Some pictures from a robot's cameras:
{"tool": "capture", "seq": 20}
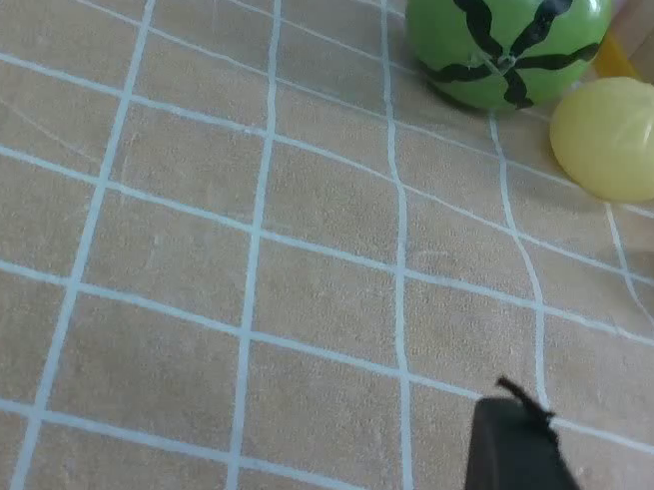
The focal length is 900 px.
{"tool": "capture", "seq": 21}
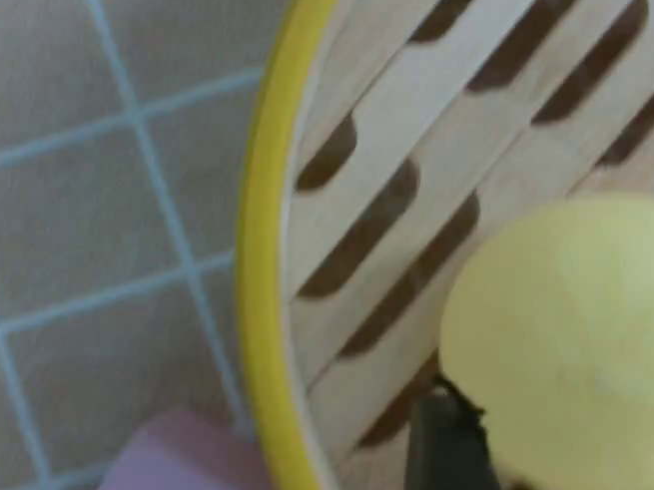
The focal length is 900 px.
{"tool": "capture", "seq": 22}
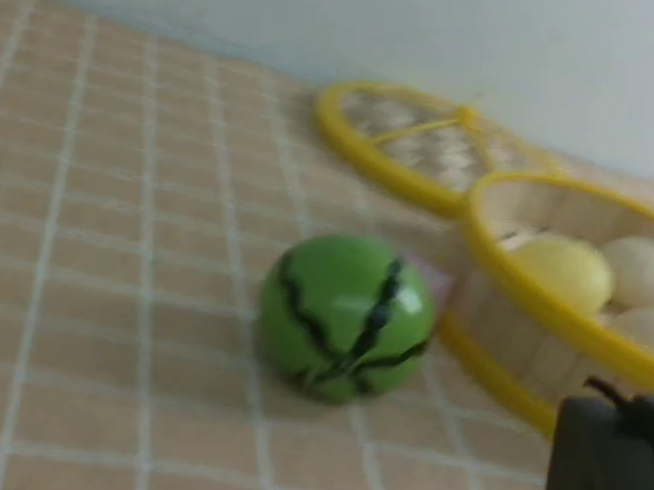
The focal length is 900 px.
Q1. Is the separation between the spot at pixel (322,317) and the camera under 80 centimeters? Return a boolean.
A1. true

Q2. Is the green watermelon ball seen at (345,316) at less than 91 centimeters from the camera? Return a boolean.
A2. true

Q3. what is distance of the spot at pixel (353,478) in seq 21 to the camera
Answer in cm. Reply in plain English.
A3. Maybe 16.8 centimeters.

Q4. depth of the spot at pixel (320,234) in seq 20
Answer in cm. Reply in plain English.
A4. The depth is 28.5 centimeters.

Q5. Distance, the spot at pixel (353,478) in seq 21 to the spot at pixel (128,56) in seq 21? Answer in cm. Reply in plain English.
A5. Approximately 10.6 centimeters.

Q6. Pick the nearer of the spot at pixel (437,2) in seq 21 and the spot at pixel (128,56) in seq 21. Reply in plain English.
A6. The spot at pixel (437,2) in seq 21, by the look of it.

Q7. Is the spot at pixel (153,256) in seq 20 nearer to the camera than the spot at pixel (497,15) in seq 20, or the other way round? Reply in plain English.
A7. Closer: the spot at pixel (153,256) in seq 20

